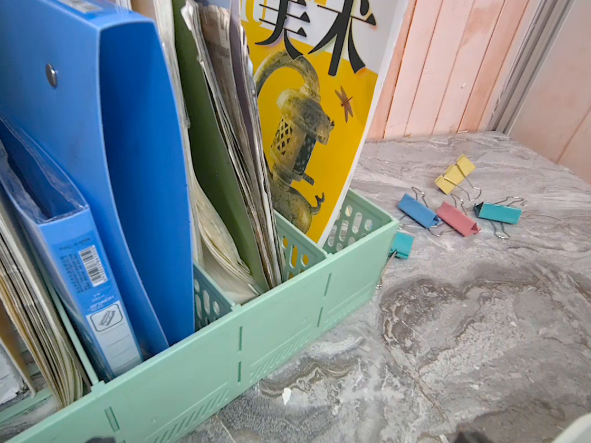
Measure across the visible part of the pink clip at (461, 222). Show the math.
True size ≈ 5.4 cm
Edge pixels: (439, 207), (476, 233)
Size in the image = √((476 - 439)² + (233 - 207)²) = 45 px
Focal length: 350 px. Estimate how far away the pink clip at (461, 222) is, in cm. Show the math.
Distance = focal length × true size / size in the image = 350 × 5.4 / 45 = 42.0 cm
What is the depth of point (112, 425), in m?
0.185
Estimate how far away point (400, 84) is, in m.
0.631
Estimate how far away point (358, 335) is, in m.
0.314
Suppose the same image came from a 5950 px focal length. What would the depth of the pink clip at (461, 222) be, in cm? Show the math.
Distance = focal length × true size / size in the image = 5950 × 5.4 / 45 = 714.0 cm
